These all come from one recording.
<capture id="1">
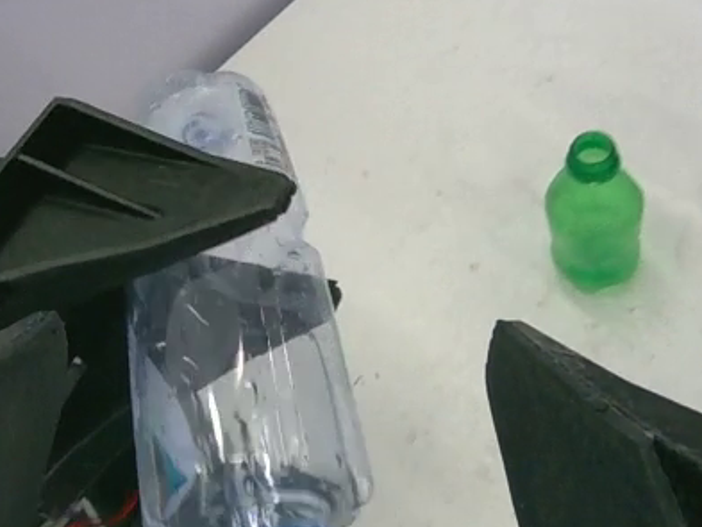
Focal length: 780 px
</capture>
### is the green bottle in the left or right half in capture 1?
Right.

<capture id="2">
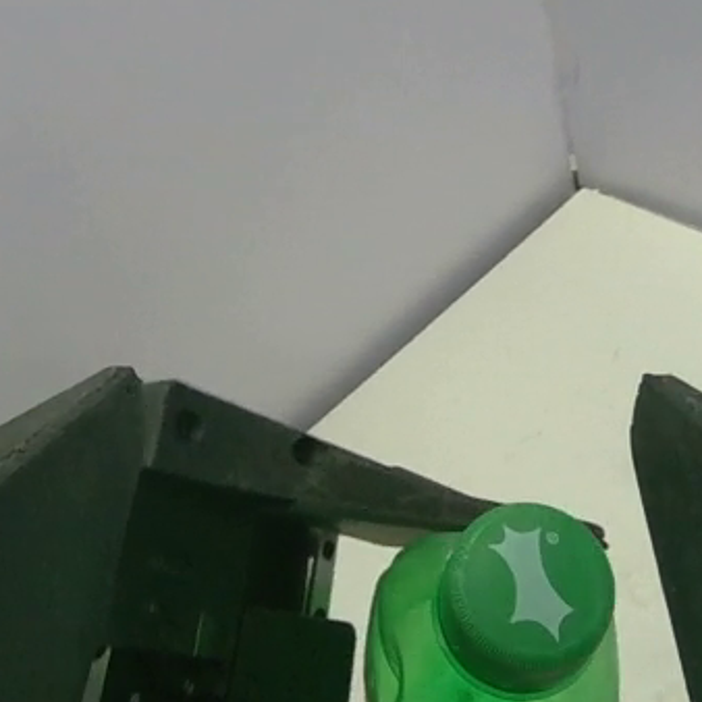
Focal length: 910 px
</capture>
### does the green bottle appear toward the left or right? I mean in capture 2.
Right.

